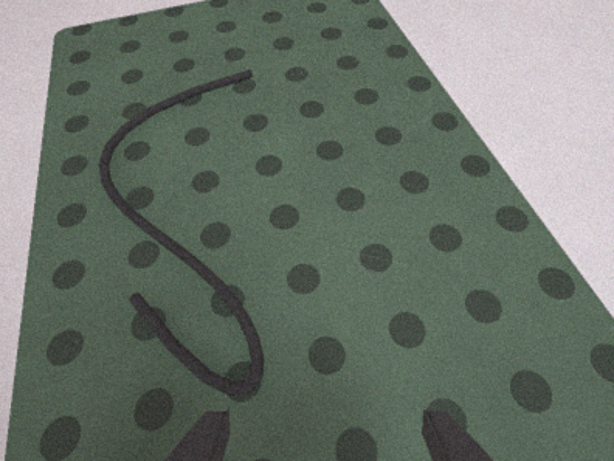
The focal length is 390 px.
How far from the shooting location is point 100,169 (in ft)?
0.890

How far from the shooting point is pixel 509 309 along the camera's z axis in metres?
0.213

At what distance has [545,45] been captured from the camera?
327 millimetres

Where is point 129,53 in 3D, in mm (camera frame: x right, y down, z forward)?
(-161, -161, 350)

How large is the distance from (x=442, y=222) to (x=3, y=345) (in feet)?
0.859

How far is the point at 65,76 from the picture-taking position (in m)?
0.337

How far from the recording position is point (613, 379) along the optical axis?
0.193 meters

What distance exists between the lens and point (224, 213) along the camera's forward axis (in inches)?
10.03

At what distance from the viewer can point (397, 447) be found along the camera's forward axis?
0.601 feet

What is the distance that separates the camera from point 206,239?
9.65 inches

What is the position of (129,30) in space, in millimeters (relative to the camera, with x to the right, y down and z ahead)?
(-170, -192, 369)

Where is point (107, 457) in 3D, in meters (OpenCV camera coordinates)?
(-0.094, 0.106, 0.187)

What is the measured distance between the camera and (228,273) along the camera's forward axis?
0.232 metres
